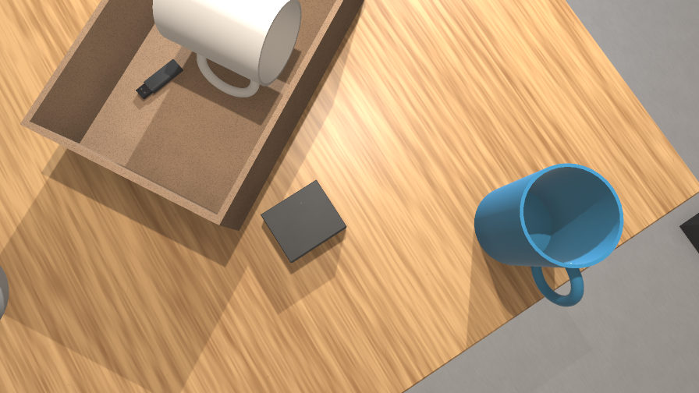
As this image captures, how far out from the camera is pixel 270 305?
1.381 feet

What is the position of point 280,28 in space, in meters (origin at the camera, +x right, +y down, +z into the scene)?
(-0.072, -0.175, 0.427)

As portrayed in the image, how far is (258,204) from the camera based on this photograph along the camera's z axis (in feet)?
1.430

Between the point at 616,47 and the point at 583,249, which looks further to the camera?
the point at 616,47

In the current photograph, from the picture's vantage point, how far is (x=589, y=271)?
4.497 feet

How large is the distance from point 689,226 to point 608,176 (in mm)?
1246

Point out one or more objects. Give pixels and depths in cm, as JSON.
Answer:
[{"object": "plug", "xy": [159, 79], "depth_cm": 44.0}, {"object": "mug", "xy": [233, 36], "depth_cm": 35.8}, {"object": "box", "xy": [303, 221], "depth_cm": 41.0}]

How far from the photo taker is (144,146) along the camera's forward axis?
43.8 centimetres

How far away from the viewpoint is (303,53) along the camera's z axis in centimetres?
45.9

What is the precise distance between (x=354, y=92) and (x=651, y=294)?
1.420 meters

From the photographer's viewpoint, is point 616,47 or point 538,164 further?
point 616,47

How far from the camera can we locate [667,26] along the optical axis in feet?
4.968

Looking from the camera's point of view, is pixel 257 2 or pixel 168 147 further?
pixel 168 147

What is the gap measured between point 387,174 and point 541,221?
173mm

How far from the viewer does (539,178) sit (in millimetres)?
390

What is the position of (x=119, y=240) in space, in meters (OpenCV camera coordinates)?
(-0.238, 0.046, 0.425)

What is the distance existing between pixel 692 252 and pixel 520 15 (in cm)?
138.6

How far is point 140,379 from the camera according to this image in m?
0.406
